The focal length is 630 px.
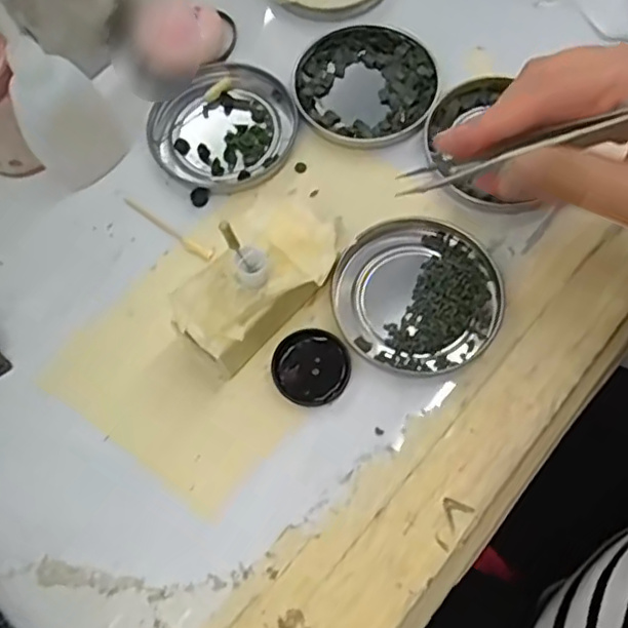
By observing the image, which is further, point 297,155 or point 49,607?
point 297,155

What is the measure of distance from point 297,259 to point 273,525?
11.7 cm

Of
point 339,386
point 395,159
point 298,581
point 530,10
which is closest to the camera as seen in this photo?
point 298,581

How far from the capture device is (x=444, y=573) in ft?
0.868

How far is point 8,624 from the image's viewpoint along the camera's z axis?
0.261m

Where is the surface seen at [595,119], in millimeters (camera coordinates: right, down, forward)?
(99, -68, 222)

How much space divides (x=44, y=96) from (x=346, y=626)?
0.863ft

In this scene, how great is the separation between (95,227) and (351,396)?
16.0cm

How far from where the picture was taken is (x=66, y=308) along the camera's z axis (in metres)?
0.313

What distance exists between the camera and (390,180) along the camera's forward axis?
0.322m

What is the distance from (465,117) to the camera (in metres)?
0.341

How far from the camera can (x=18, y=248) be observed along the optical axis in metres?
0.327

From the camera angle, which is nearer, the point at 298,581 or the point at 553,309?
the point at 298,581

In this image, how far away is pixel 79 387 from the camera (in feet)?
0.976

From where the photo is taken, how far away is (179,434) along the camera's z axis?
287 mm

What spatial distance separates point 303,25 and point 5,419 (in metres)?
0.268

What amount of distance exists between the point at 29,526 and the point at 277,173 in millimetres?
208

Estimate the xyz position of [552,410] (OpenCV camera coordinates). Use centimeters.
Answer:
(10.8, 4.4, 28.5)

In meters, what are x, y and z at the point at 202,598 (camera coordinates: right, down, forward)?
(-0.046, 0.119, 0.263)

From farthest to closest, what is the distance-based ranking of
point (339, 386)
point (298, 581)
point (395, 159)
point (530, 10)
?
point (530, 10) → point (395, 159) → point (339, 386) → point (298, 581)

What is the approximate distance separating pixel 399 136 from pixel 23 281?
8.21 inches

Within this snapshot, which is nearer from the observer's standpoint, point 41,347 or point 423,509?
point 423,509

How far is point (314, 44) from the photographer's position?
359 millimetres
